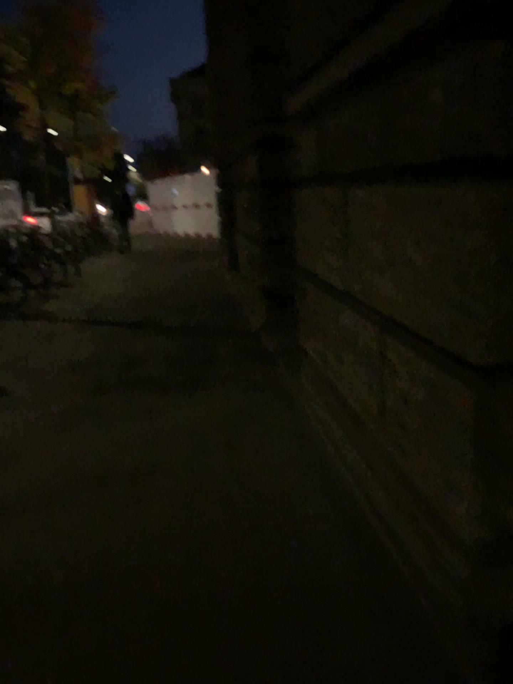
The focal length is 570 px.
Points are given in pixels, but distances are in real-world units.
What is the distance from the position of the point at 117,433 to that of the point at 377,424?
1.68 metres

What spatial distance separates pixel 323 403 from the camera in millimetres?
3152

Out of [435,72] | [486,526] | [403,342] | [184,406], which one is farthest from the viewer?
[184,406]

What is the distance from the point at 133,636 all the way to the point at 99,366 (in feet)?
10.4

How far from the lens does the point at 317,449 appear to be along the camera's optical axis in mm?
2936

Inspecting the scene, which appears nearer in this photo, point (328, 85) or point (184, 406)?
point (328, 85)

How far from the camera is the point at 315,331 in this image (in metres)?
3.18

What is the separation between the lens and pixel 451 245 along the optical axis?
150 cm

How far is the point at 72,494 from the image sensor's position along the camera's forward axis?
2.67m

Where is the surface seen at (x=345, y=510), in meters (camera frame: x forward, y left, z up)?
(2.37, -0.37, -0.73)

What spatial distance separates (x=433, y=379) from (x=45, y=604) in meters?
1.49

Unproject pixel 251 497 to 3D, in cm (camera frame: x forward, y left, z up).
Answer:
(252, 2, -71)

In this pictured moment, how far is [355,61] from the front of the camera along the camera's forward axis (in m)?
2.04

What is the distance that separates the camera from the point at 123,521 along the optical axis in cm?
241

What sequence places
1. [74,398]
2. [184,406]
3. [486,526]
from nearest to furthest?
[486,526], [184,406], [74,398]

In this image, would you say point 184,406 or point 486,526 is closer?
point 486,526

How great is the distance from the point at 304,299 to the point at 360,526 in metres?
1.51

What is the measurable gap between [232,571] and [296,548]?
26cm

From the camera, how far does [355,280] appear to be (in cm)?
237

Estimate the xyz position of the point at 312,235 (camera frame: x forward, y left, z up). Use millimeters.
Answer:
(3055, -305, 530)

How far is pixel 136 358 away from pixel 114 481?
7.26 feet

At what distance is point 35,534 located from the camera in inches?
93.3

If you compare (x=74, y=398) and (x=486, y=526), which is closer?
(x=486, y=526)
